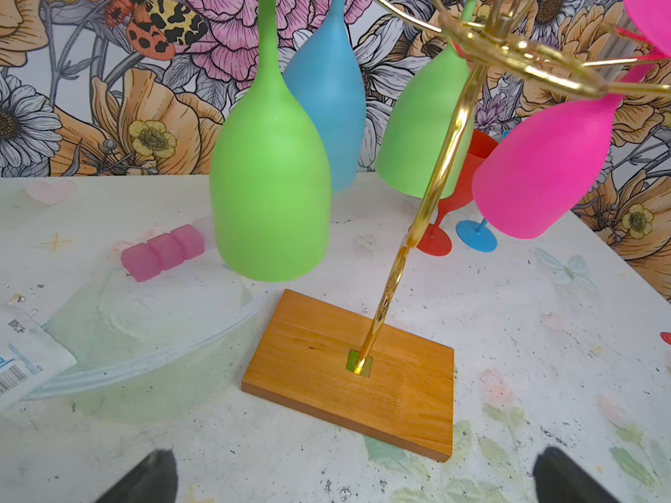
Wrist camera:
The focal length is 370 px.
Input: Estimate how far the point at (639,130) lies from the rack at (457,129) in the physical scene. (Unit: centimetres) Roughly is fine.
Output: 76
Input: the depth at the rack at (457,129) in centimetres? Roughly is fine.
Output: 23
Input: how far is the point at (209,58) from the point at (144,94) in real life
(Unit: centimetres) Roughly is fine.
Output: 10
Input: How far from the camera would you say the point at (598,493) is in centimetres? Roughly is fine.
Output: 7
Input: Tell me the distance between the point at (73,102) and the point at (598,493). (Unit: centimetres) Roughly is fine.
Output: 62
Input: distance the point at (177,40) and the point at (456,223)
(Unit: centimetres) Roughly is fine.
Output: 49
